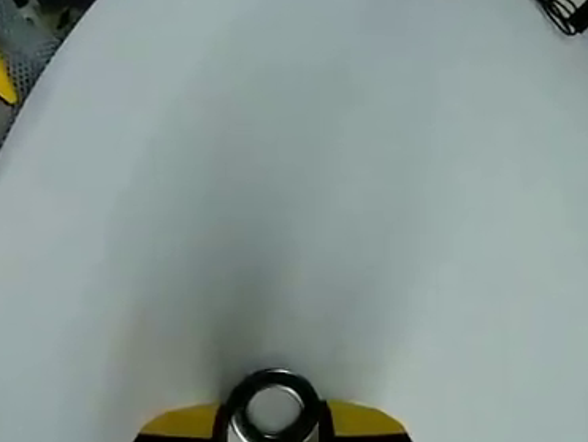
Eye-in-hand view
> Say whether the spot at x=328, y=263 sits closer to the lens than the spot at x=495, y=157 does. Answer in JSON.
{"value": true}
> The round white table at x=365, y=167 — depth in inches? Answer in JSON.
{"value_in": 5.6}
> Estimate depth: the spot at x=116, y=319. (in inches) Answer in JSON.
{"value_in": 4.6}
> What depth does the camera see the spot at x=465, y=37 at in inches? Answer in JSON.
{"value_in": 6.8}
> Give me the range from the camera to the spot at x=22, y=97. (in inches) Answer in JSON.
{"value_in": 5.4}
